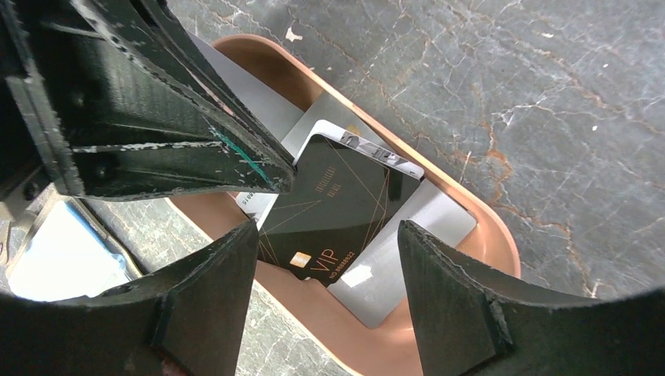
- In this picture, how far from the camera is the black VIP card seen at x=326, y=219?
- ~169 mm
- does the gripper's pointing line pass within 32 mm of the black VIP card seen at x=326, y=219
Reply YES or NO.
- YES
